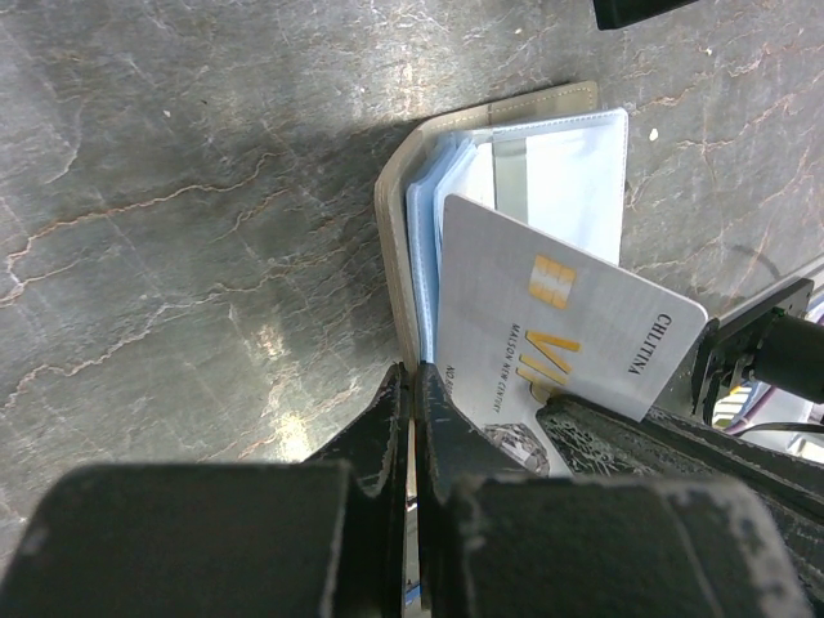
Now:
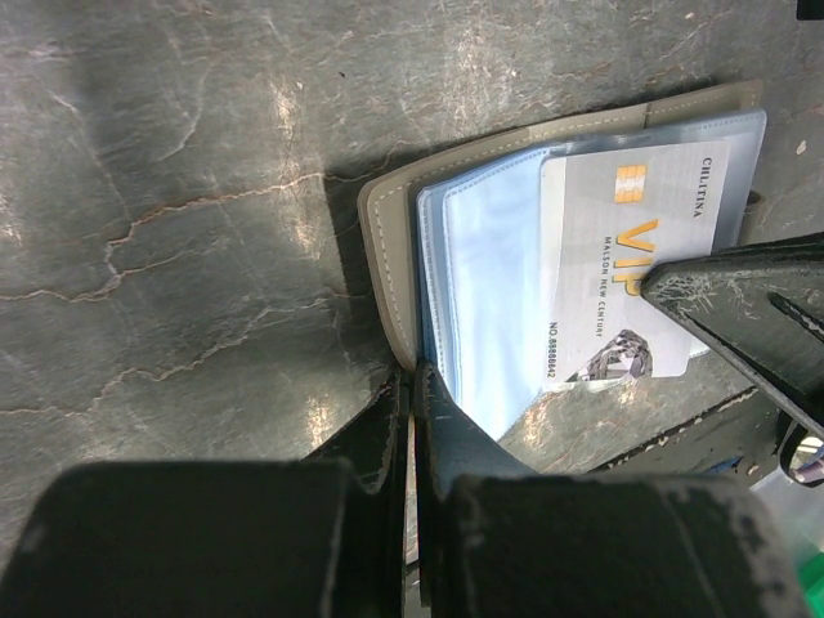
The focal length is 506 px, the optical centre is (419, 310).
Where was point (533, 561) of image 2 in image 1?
on the gripper
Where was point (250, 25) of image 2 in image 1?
[115, 66]
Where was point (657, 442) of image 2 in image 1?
hidden
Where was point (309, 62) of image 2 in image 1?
[173, 93]
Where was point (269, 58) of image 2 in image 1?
[136, 93]
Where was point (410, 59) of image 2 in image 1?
[264, 85]
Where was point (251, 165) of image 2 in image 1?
[133, 182]
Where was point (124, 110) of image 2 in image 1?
[9, 143]
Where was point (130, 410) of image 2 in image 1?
[46, 403]
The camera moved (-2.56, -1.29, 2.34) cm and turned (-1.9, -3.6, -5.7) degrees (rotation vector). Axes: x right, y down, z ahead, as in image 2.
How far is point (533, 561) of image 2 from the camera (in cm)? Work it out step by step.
Same point in image 1: it moves with the camera, so can't triangulate
Depth by eye ≈ 3.0 cm
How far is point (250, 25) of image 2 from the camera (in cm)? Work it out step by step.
Same point in image 1: (115, 66)
Lens distortion: small
Corrected for the turn = (115, 66) rotated by (1.9, 3.6, 5.7) degrees = (178, 26)
Parallax in x = 178 - 250 = -72 px
Pixels from centre = 178 - 419 = -241 px
Depth = (focal length * move right - pixels from centre * move ahead) / parallax = (506 * (-2.56) - (-241) * 2.34) / (-72) = (-1295.36 - (-563.94)) / (-72) = -731.42 / (-72) = 10.2 cm
